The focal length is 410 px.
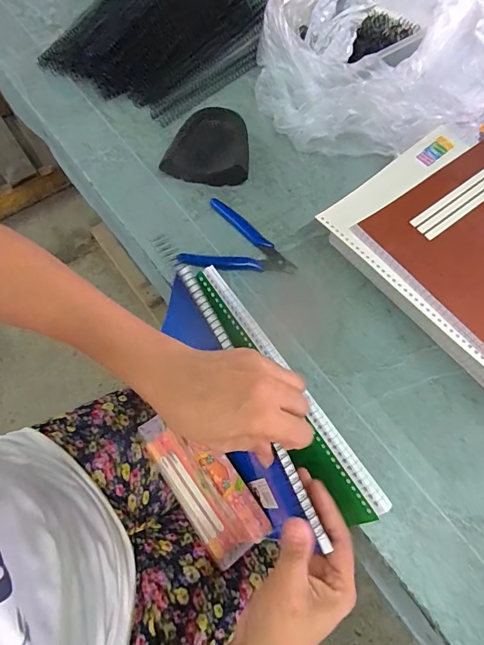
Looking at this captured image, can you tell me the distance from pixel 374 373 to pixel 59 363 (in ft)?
3.861

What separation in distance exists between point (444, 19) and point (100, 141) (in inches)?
17.25

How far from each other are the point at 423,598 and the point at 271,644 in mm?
137

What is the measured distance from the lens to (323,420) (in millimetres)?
332

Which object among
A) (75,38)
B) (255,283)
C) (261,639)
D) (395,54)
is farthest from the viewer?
(75,38)

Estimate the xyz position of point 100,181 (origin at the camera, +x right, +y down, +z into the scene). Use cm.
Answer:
(-17.2, -17.3, 49.1)

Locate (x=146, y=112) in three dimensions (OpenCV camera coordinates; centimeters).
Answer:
(-12.7, -28.1, 53.6)

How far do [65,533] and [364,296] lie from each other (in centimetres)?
36.5

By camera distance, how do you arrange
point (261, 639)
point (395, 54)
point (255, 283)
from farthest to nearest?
point (395, 54) → point (255, 283) → point (261, 639)

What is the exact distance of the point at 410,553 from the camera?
1.100 ft

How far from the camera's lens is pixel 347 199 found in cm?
40.6

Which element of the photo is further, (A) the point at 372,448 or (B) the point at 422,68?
(B) the point at 422,68

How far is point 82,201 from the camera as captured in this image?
5.256ft

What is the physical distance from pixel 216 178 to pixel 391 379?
0.976 ft

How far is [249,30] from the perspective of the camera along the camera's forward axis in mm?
589

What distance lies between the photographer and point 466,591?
1.073ft

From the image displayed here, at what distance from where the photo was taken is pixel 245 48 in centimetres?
57.8

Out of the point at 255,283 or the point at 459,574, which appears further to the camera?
the point at 255,283

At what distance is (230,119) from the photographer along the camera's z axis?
1.645 ft

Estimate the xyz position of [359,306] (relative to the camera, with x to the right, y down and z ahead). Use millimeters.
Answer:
(122, -17, 422)

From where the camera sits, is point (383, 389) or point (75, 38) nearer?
point (383, 389)

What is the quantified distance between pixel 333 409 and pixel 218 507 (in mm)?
189

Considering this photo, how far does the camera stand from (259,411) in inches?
10.27
